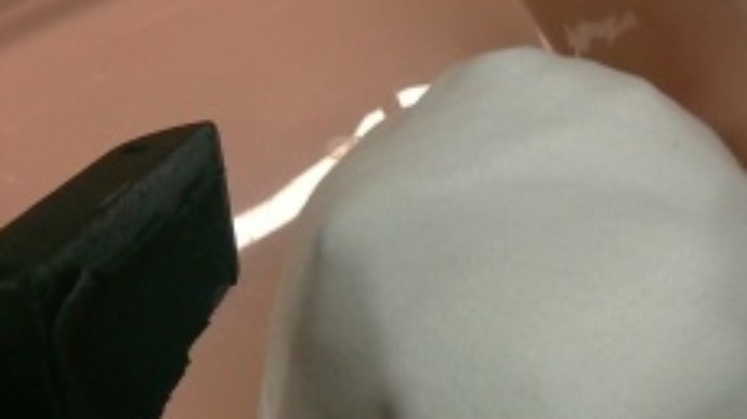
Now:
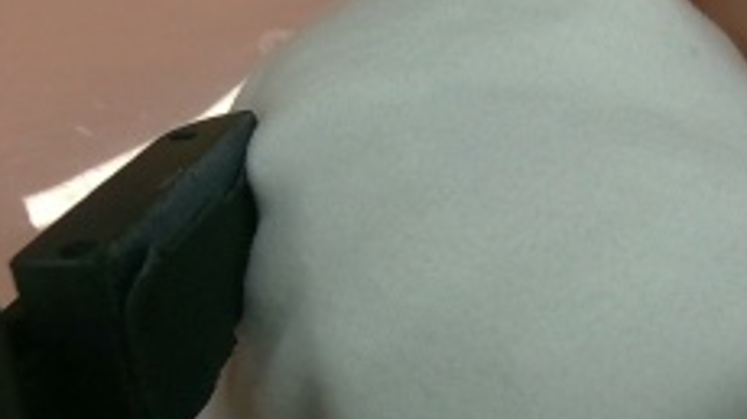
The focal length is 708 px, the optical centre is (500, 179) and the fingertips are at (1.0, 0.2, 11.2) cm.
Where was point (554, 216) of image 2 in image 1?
[574, 275]
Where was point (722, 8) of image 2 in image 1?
[712, 109]
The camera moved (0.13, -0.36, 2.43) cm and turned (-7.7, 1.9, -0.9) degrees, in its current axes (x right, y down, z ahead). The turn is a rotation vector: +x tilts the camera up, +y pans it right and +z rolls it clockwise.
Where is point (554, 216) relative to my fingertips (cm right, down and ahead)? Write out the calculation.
In image 1: (574, 275)
Lens distortion: small
With the camera's turn undone = (574, 275) rotated by (7.7, -1.9, 0.9) degrees = (549, 180)
Shift in y = 180 − 216 = -36 px
Pixels from centre = 180 − 179 = 1 px
Depth = (focal length × move down − pixels from centre × move ahead) / shift = (708 × (-0.36) − 1 × 2.43) / (-36) = (-254.88 − 2.43) / (-36) = -257.31 / (-36) = 7.1 cm
Right of the camera = (x − centre x) × depth / focal length = (554 − 500) × 7.1 / 708 = 0.5 cm
Down from the camera = (y − centre y) × depth / focal length = (216 − 179) × 7.1 / 708 = 0.4 cm
Offset = (right, down, depth) − fingertips = (0.5, 0.4, 7.1) − (1.0, 0.2, 11.2) = (-0.5, 0.2, -4.1) cm
Between the fingers? maybe
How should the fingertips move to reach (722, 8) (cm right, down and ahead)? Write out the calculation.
In image 1: (712, 109)
Lens distortion: small
With the camera's turn undone = (712, 109) rotated by (7.7, -1.9, 0.9) degrees = (693, 15)
Shift in x = 693 − 722 = -29 px
Pixels from centre = 693 − 500 = 193 px
Depth = (focal length × move right − pixels from centre × move ahead) / shift = (708 × 0.13 − 193 × 2.43) / (-29) = (92.04 − 468.99) / (-29) = -376.95 / (-29) = 13.0 cm
Right of the camera = (x − centre x) × depth / focal length = (722 − 500) × 13.0 / 708 = 4.1 cm
Down from the camera = (y − centre y) × depth / focal length = (8 − 179) × 13.0 / 708 = -3.1 cm
Offset = (right, down, depth) − fingertips = (4.1, -3.1, 13.0) − (1.0, 0.2, 11.2) = (3.1, -3.3, 1.8) cm
Between the fingers? no
